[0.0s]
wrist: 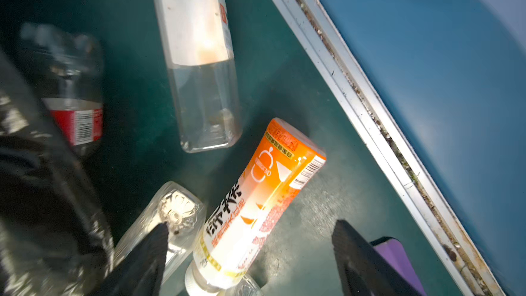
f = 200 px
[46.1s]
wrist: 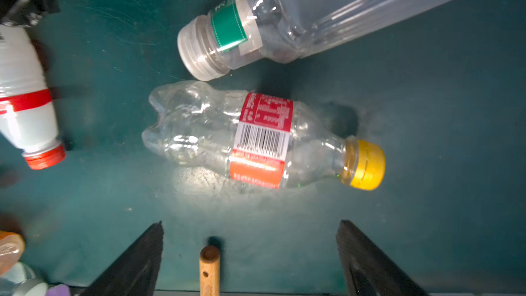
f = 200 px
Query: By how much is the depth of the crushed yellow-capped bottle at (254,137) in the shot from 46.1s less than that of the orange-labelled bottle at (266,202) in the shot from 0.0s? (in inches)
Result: 2.1 inches.
